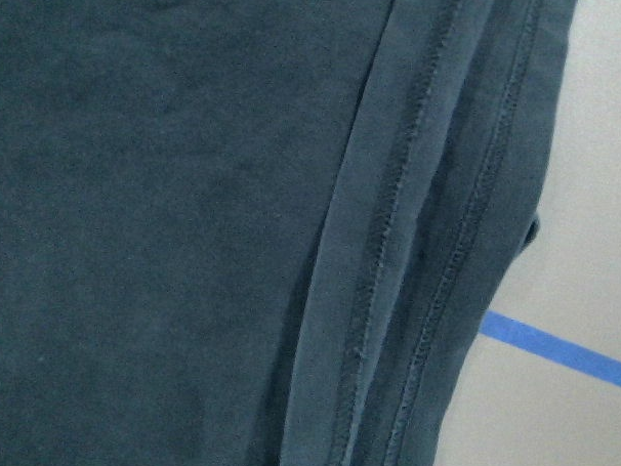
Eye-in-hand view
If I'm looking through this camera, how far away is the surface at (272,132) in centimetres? 15.8 cm.
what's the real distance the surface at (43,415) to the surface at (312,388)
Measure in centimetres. 8.7 cm.
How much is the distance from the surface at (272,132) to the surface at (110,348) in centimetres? 8.8 cm.
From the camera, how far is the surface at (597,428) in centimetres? 19.7 cm.
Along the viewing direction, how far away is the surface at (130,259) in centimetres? 15.4 cm.
